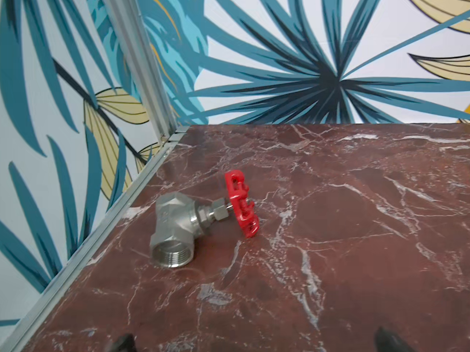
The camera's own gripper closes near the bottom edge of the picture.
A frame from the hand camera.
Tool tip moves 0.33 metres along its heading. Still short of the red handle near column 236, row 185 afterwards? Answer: Nope.
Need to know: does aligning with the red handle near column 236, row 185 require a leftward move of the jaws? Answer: Yep.
